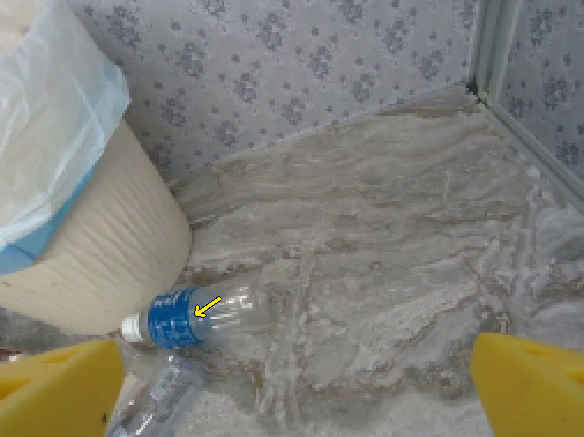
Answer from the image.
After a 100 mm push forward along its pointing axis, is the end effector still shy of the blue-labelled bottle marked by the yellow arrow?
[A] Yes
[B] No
[A]
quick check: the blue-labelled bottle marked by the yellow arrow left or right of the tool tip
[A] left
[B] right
[A]
